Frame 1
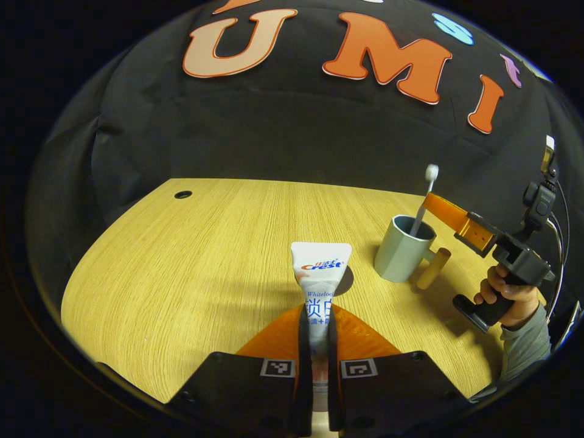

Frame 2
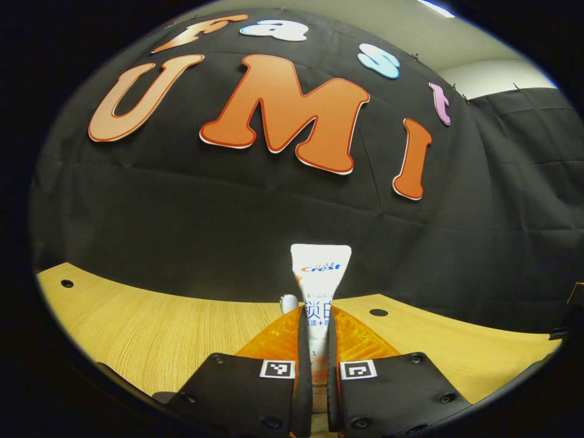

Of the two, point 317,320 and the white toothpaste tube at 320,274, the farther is the white toothpaste tube at 320,274.
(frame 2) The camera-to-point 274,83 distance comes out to 36.2 centimeters.
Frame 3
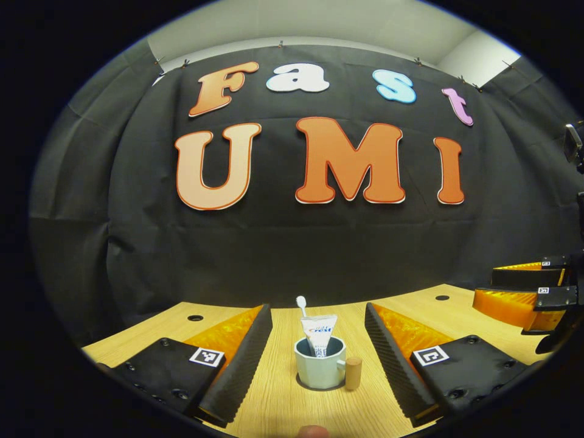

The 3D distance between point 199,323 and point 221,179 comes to 54.4 centimeters.
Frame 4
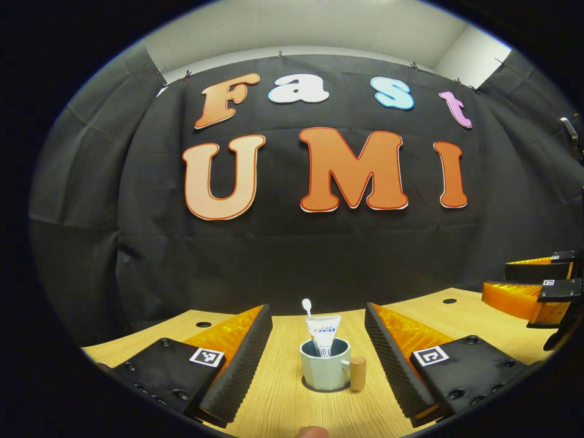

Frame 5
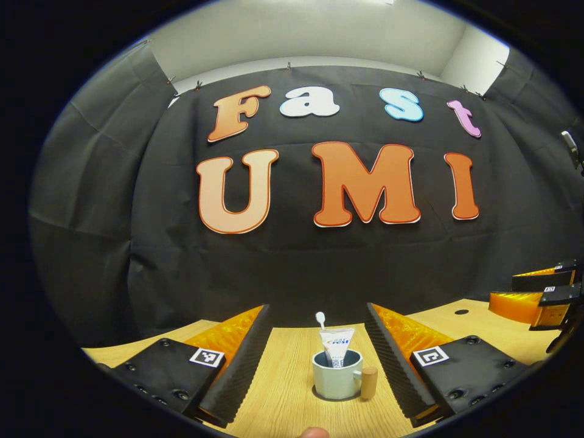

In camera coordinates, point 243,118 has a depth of 72.4 centimeters.
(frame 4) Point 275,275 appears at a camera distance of 62.3 centimeters.
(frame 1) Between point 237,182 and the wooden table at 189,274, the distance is 47.1 centimeters.
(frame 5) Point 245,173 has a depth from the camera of 66.7 centimeters.
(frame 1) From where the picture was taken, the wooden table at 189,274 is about 33.1 centimeters away.
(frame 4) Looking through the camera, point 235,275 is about 62.9 centimeters away.
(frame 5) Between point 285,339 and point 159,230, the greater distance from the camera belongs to point 159,230.
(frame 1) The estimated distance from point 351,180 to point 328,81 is 45.4 centimeters.
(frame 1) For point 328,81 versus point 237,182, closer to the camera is point 328,81.
